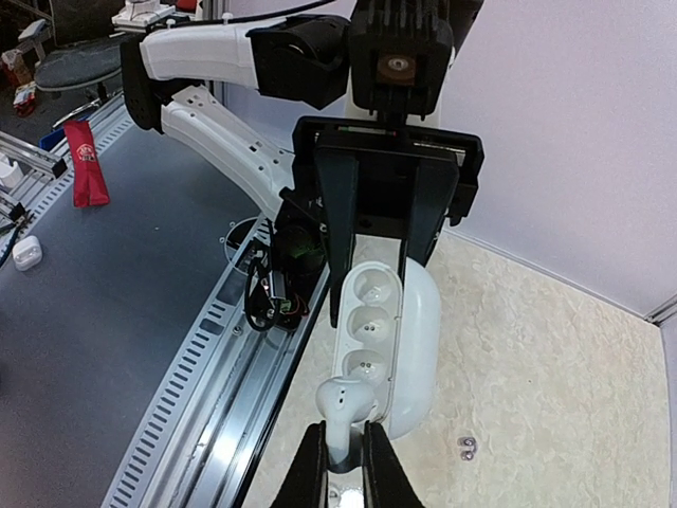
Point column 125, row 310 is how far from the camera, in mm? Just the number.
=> 398
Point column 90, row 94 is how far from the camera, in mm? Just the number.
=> 1691
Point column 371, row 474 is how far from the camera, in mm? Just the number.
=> 67
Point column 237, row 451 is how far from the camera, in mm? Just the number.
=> 338
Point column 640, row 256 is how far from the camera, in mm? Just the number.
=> 518
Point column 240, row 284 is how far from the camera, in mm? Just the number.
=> 453
